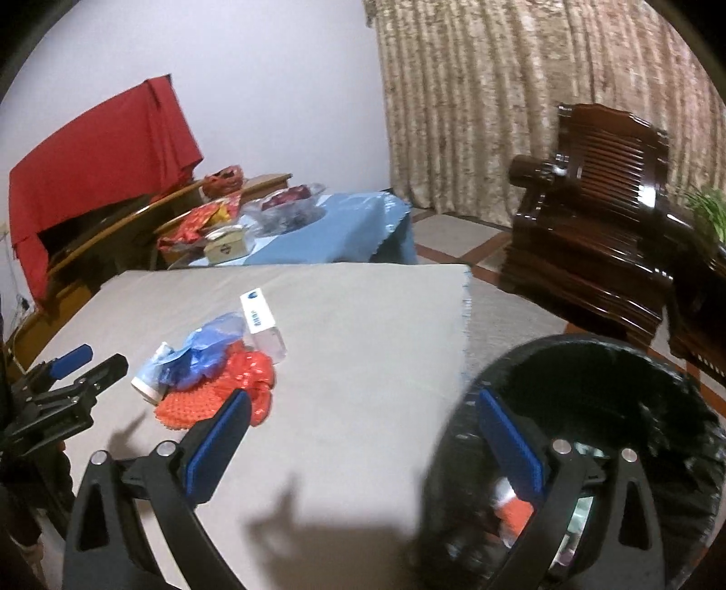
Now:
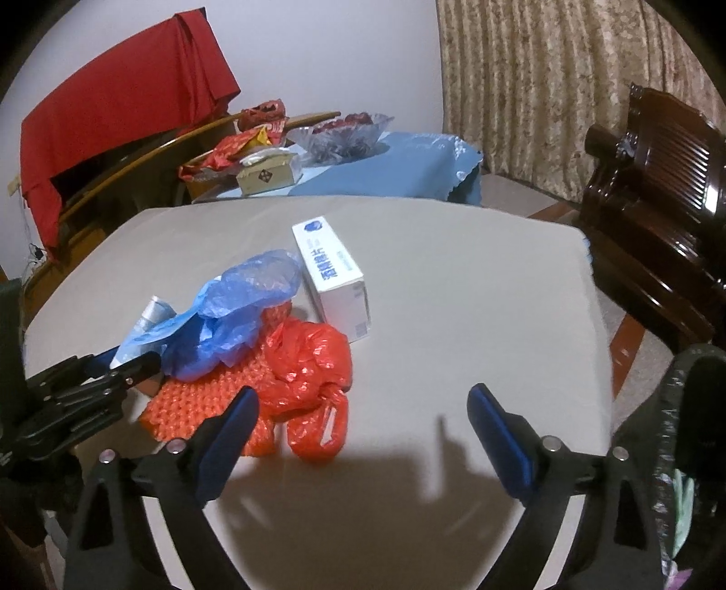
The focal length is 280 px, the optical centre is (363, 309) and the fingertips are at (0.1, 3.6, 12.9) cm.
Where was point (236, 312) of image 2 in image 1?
[211, 346]
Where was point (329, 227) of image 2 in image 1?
[262, 295]
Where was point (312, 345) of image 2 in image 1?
[250, 361]
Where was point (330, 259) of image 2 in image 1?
[258, 315]
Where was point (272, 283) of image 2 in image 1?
[230, 331]
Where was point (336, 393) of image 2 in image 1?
[264, 387]
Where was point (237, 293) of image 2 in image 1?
[211, 337]
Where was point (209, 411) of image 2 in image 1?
[197, 404]
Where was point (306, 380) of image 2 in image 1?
[247, 379]
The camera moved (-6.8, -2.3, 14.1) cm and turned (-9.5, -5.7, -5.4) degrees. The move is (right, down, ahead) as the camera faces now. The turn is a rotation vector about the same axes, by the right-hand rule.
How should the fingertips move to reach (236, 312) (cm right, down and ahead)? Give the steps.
Match in image 1: (211, 346)
Lens distortion: too large to triangulate
Estimated depth ≈ 16.1 cm
Right of the camera ≈ -7.9 cm
Down from the camera ≈ 0.1 cm
Offset = (right, down, depth) - fingertips = (-7.9, 0.1, 16.1) - (0.1, 3.6, 12.9) = (-8.0, -3.5, 3.2) cm
Would closing now pinch that exact spot? no
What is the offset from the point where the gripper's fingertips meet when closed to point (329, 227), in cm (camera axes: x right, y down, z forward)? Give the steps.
Match in image 1: (262, 295)
Lens distortion: too large to triangulate
Estimated depth ≈ 22.1 cm
Right of the camera ≈ -2.8 cm
Down from the camera ≈ -6.8 cm
Offset = (right, down, depth) - fingertips = (-2.8, -6.8, 22.1) - (0.1, 3.6, 12.9) = (-2.9, -10.4, 9.2) cm
Would closing now pinch that exact spot? no
